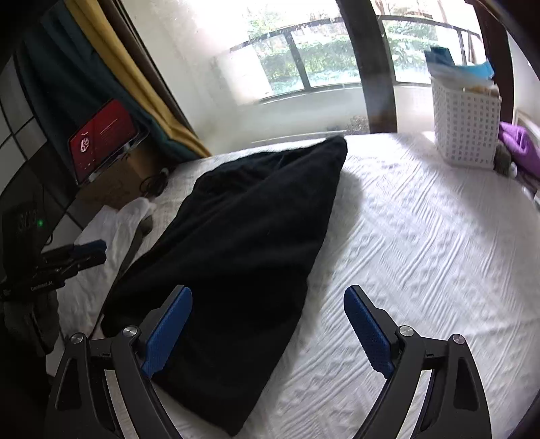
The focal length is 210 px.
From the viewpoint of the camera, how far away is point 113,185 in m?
0.42

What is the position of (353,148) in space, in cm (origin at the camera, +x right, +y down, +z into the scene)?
(14.6, -14.2, 31.2)

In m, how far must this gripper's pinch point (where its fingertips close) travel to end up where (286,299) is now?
0.05

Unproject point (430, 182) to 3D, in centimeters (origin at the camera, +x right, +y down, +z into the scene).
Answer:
(21.2, -6.4, 20.6)

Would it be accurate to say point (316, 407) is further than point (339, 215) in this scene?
No

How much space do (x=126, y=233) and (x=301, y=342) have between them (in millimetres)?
368

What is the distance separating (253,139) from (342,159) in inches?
12.68

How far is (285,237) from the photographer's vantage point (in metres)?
0.19

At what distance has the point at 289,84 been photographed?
366 mm

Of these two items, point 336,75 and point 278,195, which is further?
point 336,75

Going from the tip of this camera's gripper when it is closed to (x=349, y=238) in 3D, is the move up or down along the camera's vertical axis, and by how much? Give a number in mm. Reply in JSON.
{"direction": "up", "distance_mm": 29}

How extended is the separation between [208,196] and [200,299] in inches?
7.14

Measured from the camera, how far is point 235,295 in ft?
0.59

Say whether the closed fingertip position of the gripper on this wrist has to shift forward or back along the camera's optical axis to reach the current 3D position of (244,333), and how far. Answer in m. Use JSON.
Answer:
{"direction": "forward", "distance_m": 0.033}

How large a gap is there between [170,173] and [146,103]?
215 mm

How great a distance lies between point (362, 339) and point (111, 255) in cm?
41.3

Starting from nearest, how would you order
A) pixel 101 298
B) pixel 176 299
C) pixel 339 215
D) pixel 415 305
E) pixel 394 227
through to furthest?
pixel 176 299 → pixel 415 305 → pixel 394 227 → pixel 339 215 → pixel 101 298

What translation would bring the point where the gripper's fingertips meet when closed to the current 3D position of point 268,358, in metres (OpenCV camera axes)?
(-0.001, 0.065, 0.016)

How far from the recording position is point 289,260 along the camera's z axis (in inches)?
7.10

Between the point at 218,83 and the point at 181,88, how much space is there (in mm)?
97

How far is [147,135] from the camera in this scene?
40.1cm

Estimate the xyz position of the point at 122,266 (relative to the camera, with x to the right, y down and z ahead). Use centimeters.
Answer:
(-26.1, 6.3, 30.3)

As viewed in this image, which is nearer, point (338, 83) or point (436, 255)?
point (436, 255)

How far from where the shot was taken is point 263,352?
149mm

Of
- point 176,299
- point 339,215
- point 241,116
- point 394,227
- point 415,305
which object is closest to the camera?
point 176,299

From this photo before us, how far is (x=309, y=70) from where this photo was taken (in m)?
0.33

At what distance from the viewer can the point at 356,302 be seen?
0.09 m
